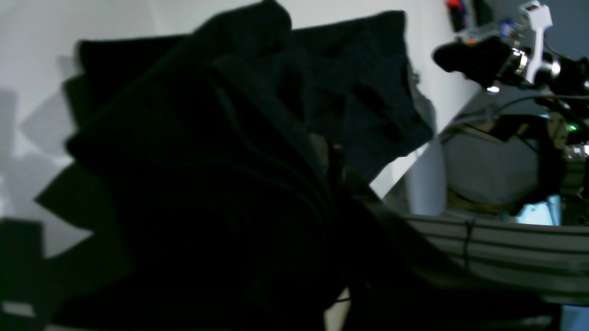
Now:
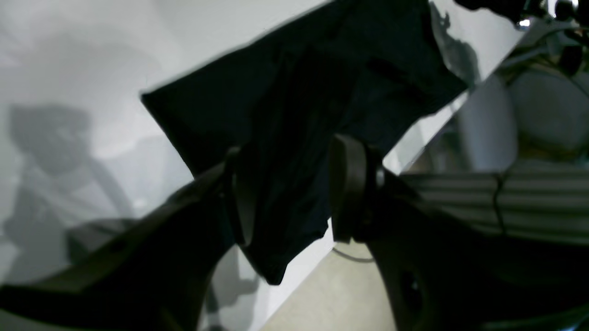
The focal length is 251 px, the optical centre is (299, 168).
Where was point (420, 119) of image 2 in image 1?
[395, 159]
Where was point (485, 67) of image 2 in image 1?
[440, 124]
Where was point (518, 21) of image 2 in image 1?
[486, 87]
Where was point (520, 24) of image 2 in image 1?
[487, 89]
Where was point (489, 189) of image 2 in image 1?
[458, 237]
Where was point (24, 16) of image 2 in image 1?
out of view
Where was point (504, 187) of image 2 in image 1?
[472, 236]
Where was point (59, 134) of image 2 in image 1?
out of view
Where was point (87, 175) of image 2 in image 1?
out of view
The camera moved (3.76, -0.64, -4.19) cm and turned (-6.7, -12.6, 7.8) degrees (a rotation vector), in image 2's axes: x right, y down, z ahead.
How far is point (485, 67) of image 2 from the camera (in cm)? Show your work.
In image 1: (440, 124)
Lens distortion: small
Corrected for the turn = (440, 124) rotated by (6.7, 12.6, -7.8) degrees = (520, 55)
Parallax in x = 520 - 485 = 35 px
Pixels from centre = 520 - 299 = 221 px
Depth = (focal length * move right - pixels from centre * move ahead) / parallax = (251 * 3.76 - 221 * (-4.19)) / 35 = (943.76 - (-925.99)) / 35 = 1869.75 / 35 = 53.4 cm
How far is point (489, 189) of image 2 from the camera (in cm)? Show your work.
In image 1: (458, 237)
Lens distortion: small
Corrected for the turn = (458, 237) rotated by (6.7, 12.6, -7.8) degrees = (552, 187)
Parallax in x = 552 - 489 = 63 px
Pixels from centre = 552 - 299 = 253 px
Depth = (focal length * move right - pixels from centre * move ahead) / parallax = (251 * 3.76 - 253 * (-4.19)) / 63 = (943.76 - (-1060.07)) / 63 = 2003.83 / 63 = 31.8 cm
